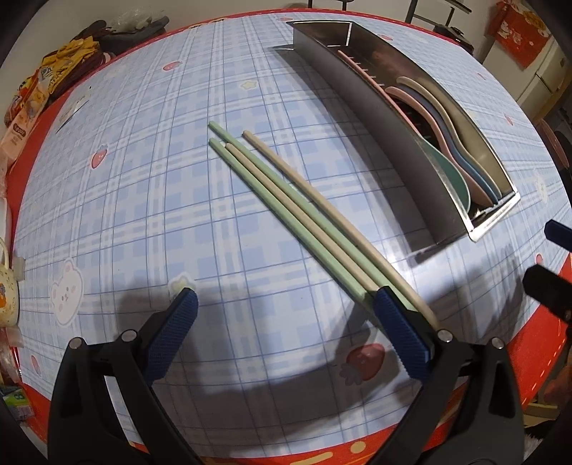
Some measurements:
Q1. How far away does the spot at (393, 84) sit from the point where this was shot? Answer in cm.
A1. Around 18.5 cm

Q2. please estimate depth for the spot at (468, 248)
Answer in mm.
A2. Around 127 mm

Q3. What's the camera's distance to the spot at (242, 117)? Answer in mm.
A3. Around 164 mm

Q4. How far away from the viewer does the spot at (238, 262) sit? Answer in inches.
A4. Around 5.0 in

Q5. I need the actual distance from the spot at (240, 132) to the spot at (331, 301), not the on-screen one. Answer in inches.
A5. Around 5.4 in

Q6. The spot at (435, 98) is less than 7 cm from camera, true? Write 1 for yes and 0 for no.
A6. 0

